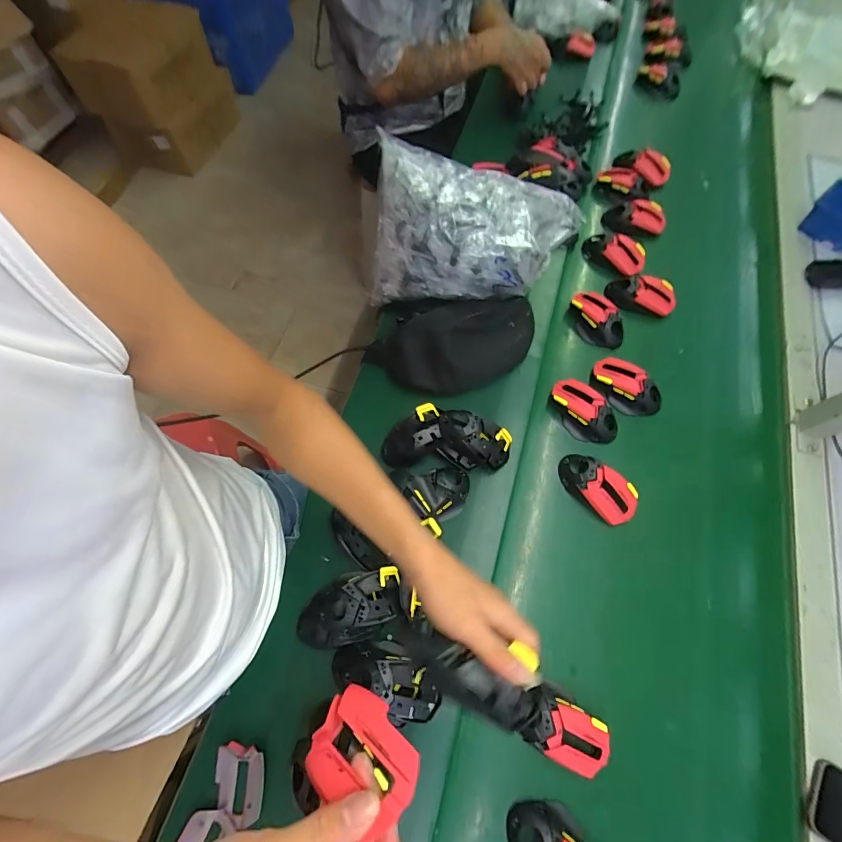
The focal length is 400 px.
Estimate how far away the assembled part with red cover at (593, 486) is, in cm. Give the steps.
Edges: (562, 458), (633, 516)
Real size ~ 13.7 cm
Size in pixels = sqrt((633 - 562)**2 + (516 - 458)**2) = 92 px
Depth = focal length * real size / size in pixels = 400 * 13.7 / 92 = 59.6 cm
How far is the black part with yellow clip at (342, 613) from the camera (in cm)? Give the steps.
Edges: (296, 626), (400, 593)
Real size ~ 14.3 cm
Size in pixels = sqrt((400 - 296)**2 + (626 - 593)**2) = 109 px
Depth = focal length * real size / size in pixels = 400 * 14.3 / 109 = 52.5 cm
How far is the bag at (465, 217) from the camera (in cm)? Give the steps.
Edges: (377, 215), (581, 215)
Real size ~ 34.6 cm
Size in pixels = 581 - 377 = 204 px
Depth = focal length * real size / size in pixels = 400 * 34.6 / 204 = 67.8 cm
